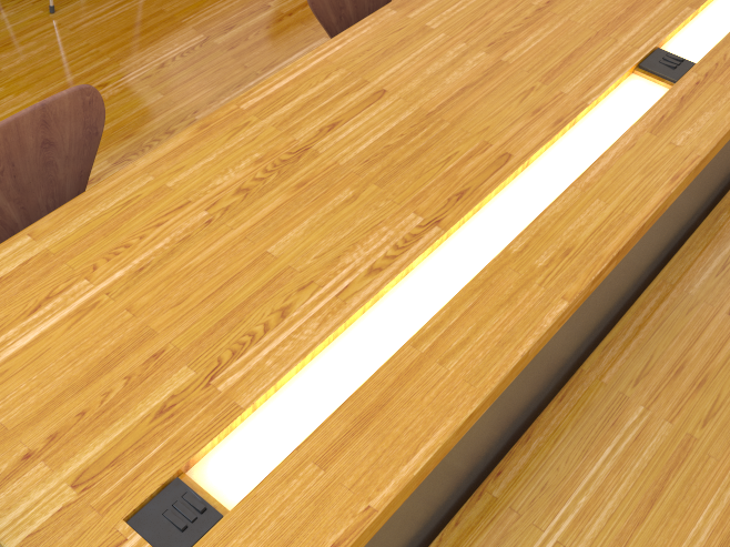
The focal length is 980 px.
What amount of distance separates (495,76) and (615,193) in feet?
1.28

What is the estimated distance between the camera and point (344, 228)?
5.44ft

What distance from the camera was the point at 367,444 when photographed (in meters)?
1.37

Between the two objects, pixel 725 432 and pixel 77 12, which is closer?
pixel 725 432

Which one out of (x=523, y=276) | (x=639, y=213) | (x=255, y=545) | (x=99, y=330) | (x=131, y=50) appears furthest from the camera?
(x=131, y=50)

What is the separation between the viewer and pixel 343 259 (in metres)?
1.61

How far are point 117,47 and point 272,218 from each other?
5.33 feet

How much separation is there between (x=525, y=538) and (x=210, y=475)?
58 cm

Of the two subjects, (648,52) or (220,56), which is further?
(220,56)

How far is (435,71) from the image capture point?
2002 millimetres

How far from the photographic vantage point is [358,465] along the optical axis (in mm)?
1341

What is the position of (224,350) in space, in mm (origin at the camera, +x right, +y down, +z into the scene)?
(-208, 113, 1457)

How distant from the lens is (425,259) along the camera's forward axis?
65.1 inches

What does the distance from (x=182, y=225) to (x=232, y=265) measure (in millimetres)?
126

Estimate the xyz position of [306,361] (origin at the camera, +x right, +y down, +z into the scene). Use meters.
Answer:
(-0.09, 0.13, 1.47)

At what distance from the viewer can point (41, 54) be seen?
2.97 m

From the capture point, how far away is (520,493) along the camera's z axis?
1699 millimetres

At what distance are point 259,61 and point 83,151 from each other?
4.32ft

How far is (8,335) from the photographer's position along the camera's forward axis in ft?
4.72

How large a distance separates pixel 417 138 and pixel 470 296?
403mm

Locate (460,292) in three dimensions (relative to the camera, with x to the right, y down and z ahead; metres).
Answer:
(0.15, 0.03, 1.58)

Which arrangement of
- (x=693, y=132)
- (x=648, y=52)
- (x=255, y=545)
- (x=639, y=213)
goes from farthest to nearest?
(x=648, y=52) → (x=693, y=132) → (x=639, y=213) → (x=255, y=545)

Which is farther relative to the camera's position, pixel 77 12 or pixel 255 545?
pixel 77 12
